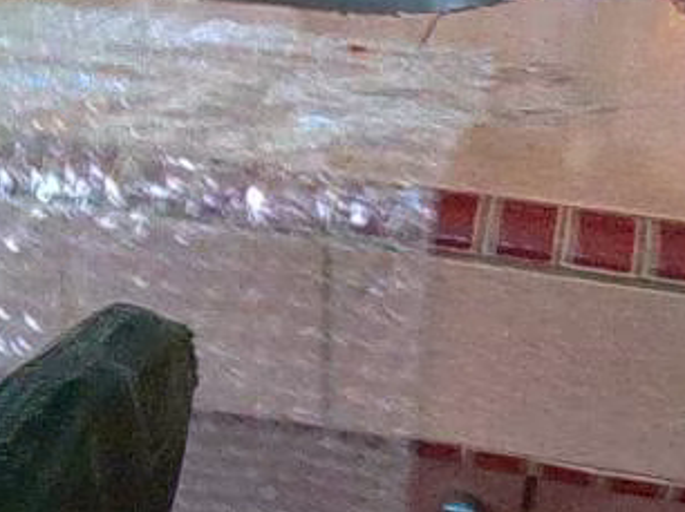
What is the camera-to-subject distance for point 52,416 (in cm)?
7.2

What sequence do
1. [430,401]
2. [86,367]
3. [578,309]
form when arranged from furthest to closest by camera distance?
1. [430,401]
2. [578,309]
3. [86,367]

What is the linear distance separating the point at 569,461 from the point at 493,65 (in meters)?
0.14

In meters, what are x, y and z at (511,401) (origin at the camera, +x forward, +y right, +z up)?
(0.242, 0.046, -0.040)

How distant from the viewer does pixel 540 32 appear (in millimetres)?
355

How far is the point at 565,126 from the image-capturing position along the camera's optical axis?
0.883 feet

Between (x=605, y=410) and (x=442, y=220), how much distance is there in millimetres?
70

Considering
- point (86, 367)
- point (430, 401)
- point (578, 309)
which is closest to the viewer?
point (86, 367)

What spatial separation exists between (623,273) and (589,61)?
0.441 ft

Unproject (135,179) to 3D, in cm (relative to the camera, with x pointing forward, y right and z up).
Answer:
(24.1, -5.4, 2.0)

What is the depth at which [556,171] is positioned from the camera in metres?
0.24

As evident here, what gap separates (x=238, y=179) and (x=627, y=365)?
112mm

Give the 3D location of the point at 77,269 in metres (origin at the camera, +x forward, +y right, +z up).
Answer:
(0.255, -0.073, -0.004)

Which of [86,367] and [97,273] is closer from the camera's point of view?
[86,367]

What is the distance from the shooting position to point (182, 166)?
0.788 ft

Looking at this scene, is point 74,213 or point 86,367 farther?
point 74,213

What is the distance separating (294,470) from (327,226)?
89mm

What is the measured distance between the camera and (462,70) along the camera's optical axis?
30.5 cm

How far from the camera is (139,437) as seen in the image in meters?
0.08

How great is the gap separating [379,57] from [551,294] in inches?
5.00

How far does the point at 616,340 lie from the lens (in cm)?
22.4

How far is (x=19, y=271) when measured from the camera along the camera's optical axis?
260 millimetres
